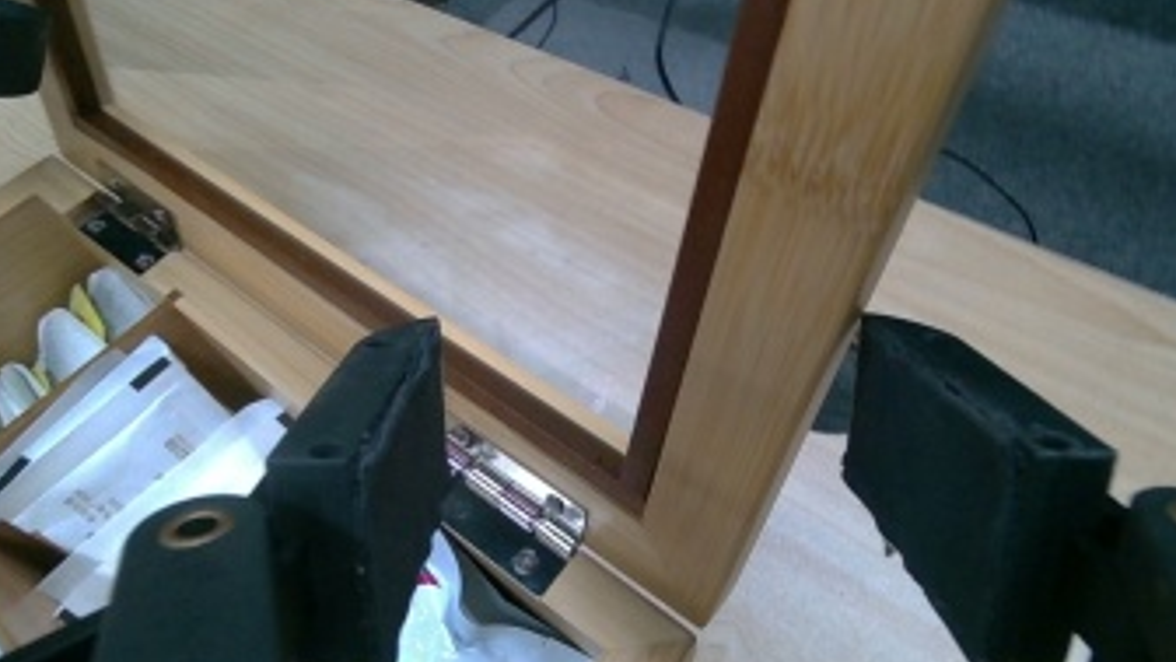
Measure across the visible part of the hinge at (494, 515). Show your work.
True size ≈ 1.9 cm
Endpoints: (474, 545), (527, 471)
Size in the image = √((527 − 474)² + (545 − 471)²) = 91 px
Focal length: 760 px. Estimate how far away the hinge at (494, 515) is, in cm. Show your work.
Depth = focal length × true size / size in the image = 760 × 1.9 / 91 = 15.9 cm
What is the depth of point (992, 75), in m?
1.30
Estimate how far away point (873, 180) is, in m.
0.09
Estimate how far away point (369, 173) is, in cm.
31.9
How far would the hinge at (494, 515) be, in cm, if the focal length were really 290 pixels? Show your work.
Depth = focal length × true size / size in the image = 290 × 1.9 / 91 = 6.1 cm
